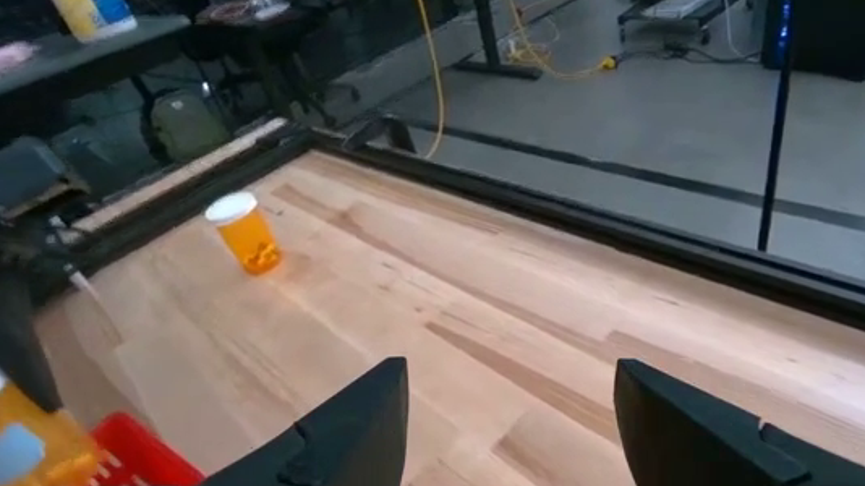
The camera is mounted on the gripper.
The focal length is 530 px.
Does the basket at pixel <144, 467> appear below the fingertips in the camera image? yes
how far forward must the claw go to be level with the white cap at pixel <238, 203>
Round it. 37cm
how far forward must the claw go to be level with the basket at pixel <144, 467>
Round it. 14cm
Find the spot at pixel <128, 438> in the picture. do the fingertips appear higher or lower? higher
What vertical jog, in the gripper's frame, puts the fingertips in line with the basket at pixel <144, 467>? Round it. 14cm down
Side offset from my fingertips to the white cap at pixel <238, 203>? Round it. 22cm left
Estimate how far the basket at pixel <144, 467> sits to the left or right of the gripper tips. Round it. 20cm left
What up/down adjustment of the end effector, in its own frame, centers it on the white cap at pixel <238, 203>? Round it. 4cm down
